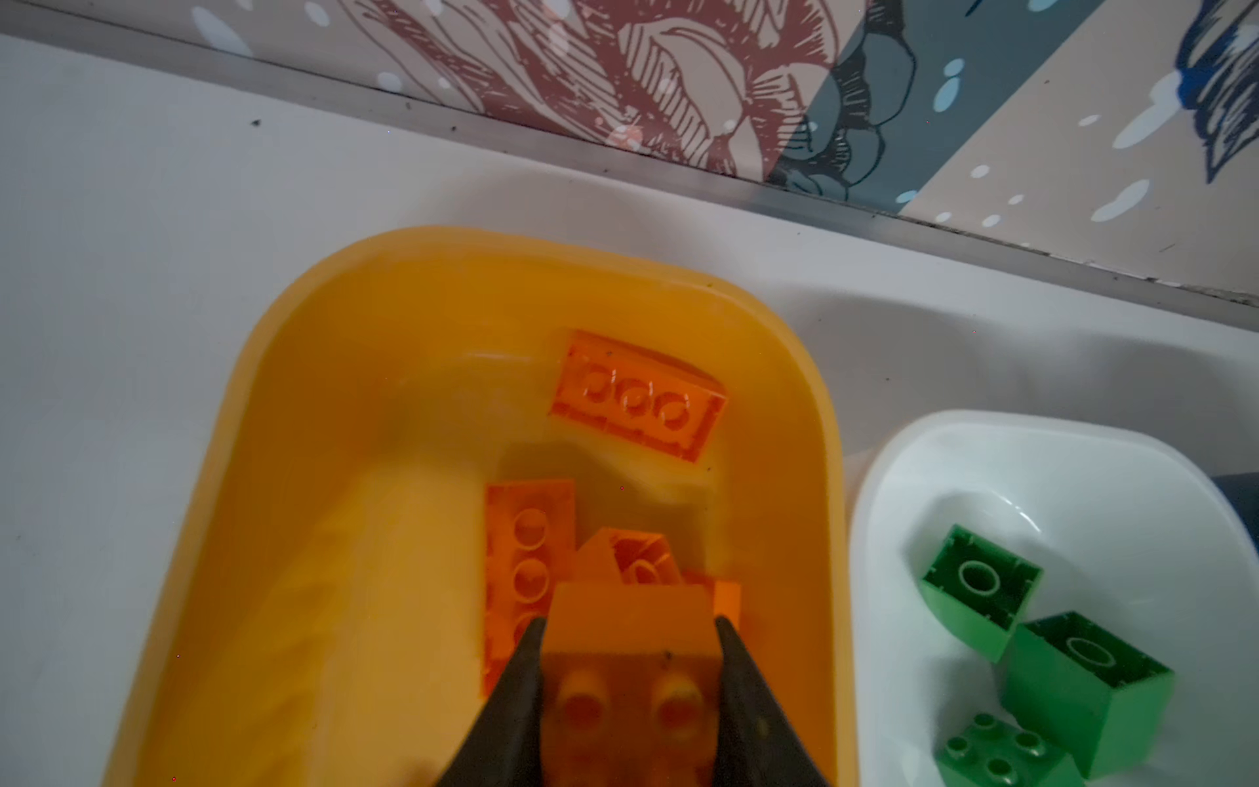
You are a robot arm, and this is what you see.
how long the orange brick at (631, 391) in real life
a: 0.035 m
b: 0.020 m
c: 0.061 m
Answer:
c
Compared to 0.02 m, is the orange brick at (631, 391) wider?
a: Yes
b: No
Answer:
a
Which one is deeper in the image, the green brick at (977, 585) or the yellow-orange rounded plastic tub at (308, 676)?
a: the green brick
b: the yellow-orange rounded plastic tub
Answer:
a
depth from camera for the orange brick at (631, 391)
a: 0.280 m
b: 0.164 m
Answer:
b
